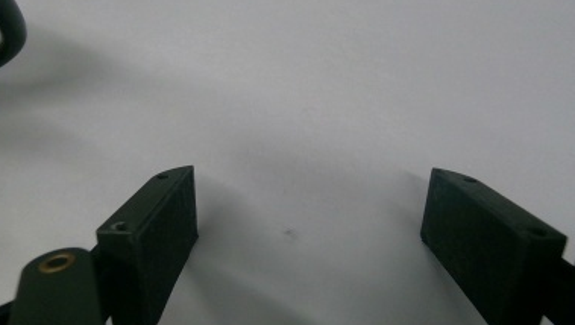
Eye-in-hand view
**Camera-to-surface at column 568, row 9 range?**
6.4 in

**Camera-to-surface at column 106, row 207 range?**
4.2 in

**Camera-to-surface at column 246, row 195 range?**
4.3 in

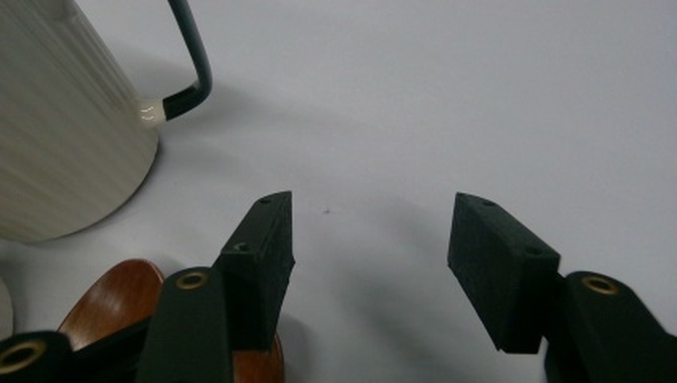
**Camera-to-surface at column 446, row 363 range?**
4.8 in

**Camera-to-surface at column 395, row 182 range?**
6.3 in

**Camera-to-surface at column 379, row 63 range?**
7.8 in

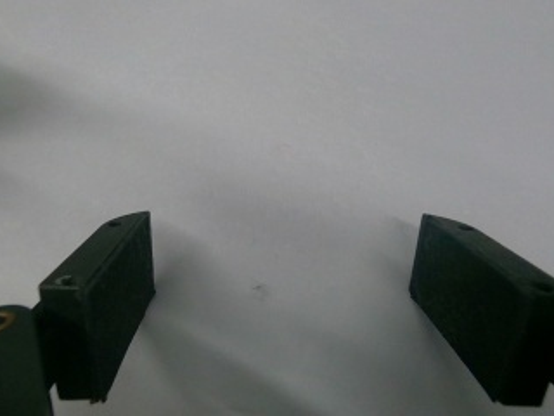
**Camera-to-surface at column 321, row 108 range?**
5.4 in

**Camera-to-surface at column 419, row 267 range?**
3.6 in

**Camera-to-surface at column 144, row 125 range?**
5.0 in

